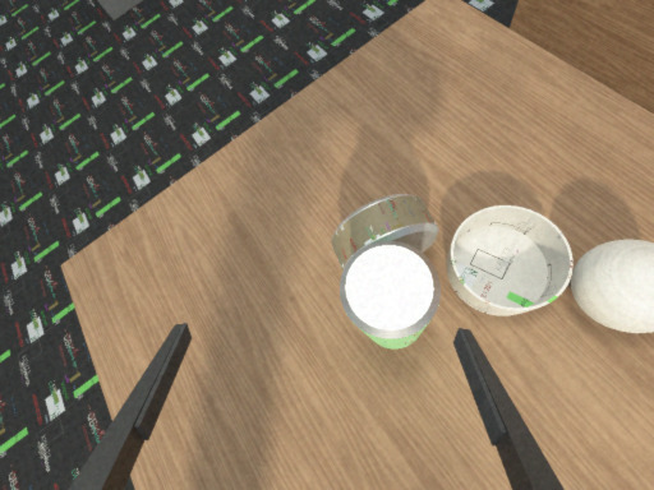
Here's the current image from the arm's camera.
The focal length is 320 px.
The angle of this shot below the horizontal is 67°.
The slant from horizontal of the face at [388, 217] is 7°.
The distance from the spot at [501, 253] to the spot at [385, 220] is 13 cm.
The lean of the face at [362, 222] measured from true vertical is 71°.
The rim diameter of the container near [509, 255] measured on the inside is 8 cm.
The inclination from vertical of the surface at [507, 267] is 90°.
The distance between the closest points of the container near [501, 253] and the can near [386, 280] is 3 cm.
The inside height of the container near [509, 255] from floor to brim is 4 cm.
